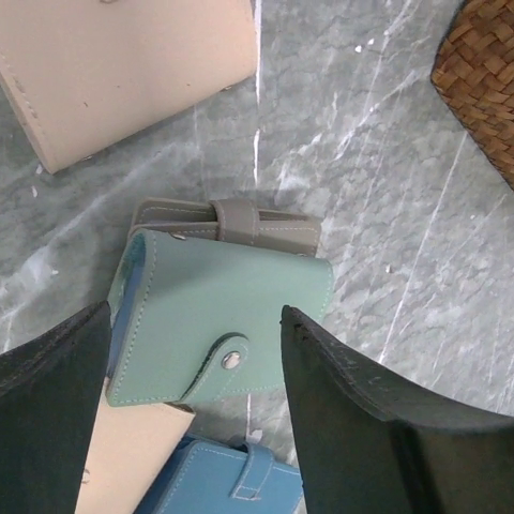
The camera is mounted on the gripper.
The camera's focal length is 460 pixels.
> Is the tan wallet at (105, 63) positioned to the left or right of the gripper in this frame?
Left.
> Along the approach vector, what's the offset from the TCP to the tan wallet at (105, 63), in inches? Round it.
3 in.
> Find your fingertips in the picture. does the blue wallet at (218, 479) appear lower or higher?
Lower.
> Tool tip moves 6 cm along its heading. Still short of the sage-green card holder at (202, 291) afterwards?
No.
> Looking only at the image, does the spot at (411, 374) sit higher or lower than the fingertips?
Lower.
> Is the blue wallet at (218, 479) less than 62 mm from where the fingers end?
No.
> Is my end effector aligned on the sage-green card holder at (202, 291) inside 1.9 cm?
No.
